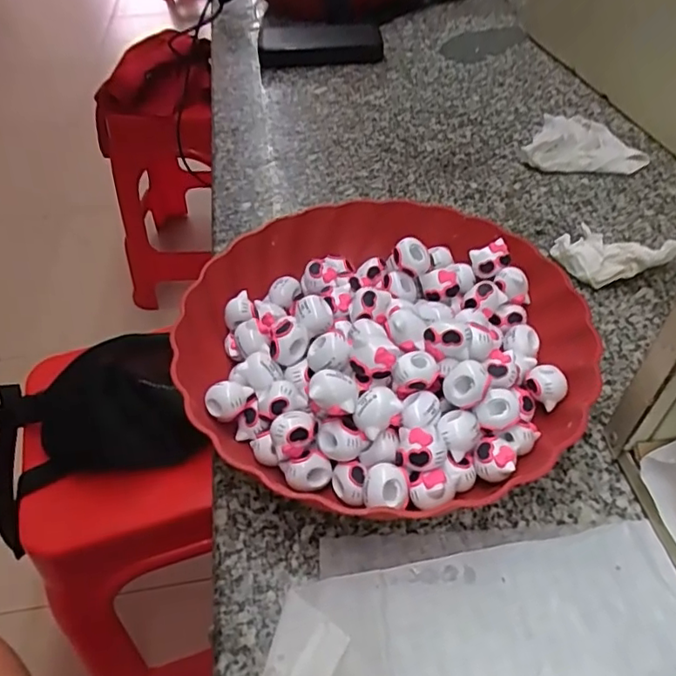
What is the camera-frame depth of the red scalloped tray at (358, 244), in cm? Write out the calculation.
Opposite edges: (170, 366), (601, 363)
Actual span across the line of sight: about 27.1 cm
Span in the image = sqrt((601 - 170)^2 + (366 - 363)^2) = 431 px
Focal length: about 580 px
Depth = focal length * actual span / span in the image = 580 * 27.1 / 431 = 36.5 cm
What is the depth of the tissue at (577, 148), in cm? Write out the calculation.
Opposite edges: (521, 153), (648, 156)
Actual span across the line of sight: about 12.4 cm
Span in the image = sqrt((648 - 521)^2 + (156 - 153)^2) = 127 px
Depth = focal length * actual span / span in the image = 580 * 12.4 / 127 = 56.6 cm
